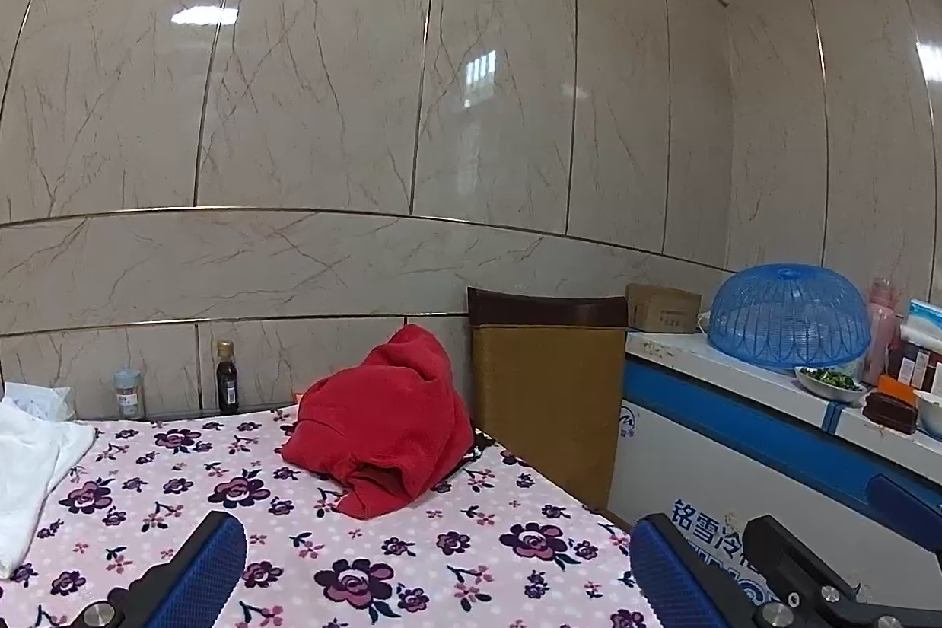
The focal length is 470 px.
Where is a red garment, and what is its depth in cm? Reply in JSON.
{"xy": [388, 425], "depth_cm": 54.7}
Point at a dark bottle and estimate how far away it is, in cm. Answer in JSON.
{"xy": [226, 379], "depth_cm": 75.9}
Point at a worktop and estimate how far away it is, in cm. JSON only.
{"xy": [445, 626], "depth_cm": 36.1}
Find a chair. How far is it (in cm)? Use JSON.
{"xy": [548, 398], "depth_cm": 101.7}
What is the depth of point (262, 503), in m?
0.514
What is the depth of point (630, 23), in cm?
94.7
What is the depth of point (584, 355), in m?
1.049
